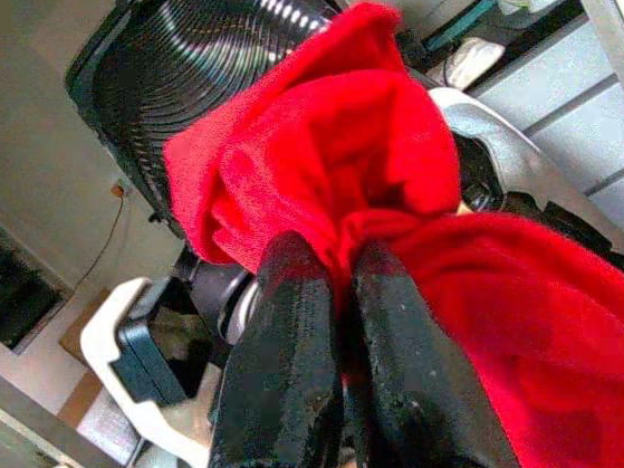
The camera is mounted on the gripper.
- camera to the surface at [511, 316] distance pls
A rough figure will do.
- about 10 cm
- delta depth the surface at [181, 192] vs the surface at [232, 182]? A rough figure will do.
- about 2 cm
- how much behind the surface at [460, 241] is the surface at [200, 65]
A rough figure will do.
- about 58 cm
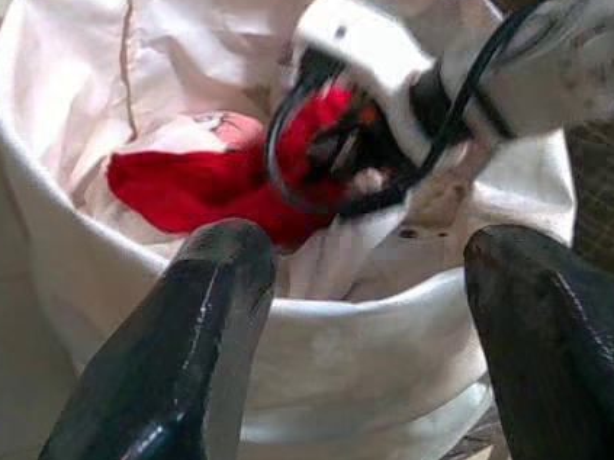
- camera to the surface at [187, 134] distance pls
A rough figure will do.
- about 48 cm
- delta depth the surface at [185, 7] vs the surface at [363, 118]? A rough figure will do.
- about 9 cm
